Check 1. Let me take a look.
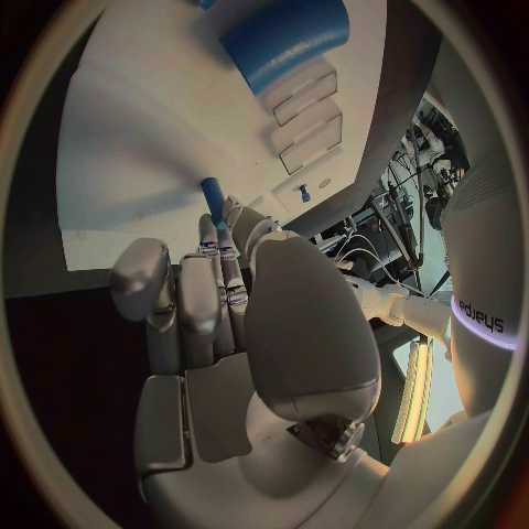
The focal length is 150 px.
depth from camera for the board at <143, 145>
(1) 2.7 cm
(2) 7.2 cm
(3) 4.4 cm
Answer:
(2) 7.2 cm
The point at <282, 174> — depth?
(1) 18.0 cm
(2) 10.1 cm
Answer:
(1) 18.0 cm
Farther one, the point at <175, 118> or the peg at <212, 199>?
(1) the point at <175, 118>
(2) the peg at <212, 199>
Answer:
(2) the peg at <212, 199>
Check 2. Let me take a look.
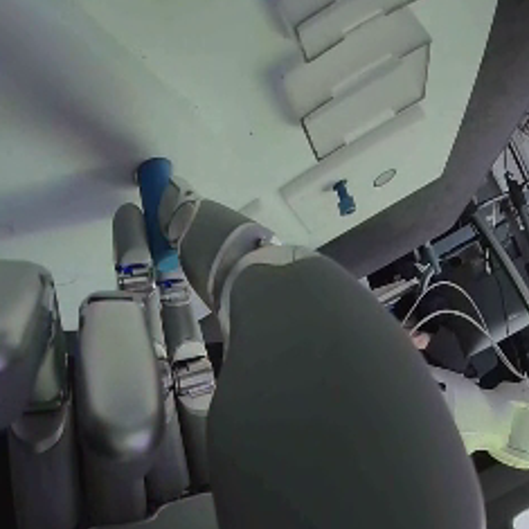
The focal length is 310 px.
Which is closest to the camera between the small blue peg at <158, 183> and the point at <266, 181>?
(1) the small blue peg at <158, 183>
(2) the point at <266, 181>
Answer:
(1) the small blue peg at <158, 183>
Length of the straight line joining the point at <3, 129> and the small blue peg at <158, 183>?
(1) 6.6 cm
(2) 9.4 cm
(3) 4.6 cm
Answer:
(1) 6.6 cm
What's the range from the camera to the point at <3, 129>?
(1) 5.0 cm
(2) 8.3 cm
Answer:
(2) 8.3 cm
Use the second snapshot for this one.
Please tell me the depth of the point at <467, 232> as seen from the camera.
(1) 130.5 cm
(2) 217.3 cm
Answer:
(1) 130.5 cm
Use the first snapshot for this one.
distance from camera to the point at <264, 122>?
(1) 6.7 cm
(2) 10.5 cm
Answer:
(2) 10.5 cm
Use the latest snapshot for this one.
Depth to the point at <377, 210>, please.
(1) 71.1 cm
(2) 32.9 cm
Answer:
(2) 32.9 cm
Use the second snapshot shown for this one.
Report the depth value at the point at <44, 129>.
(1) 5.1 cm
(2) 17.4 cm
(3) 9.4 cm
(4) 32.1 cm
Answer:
(3) 9.4 cm
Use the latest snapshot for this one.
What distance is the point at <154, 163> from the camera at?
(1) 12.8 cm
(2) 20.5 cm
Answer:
(1) 12.8 cm
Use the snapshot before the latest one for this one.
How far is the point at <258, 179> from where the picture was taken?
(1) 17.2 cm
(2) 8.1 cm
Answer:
(1) 17.2 cm
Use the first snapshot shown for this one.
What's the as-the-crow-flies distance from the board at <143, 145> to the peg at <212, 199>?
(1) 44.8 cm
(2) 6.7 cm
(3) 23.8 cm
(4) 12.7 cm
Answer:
(2) 6.7 cm
